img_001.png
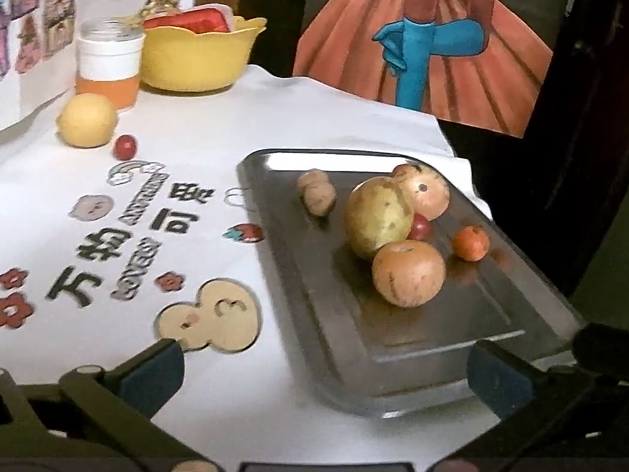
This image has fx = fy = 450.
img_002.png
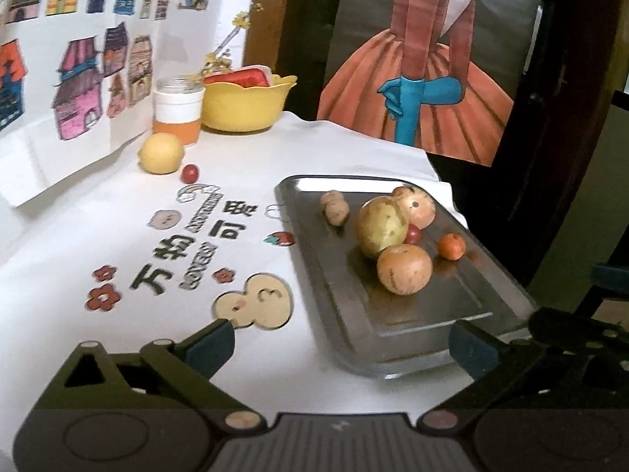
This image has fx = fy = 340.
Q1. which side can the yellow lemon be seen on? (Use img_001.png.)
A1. left

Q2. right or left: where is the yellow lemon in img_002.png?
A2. left

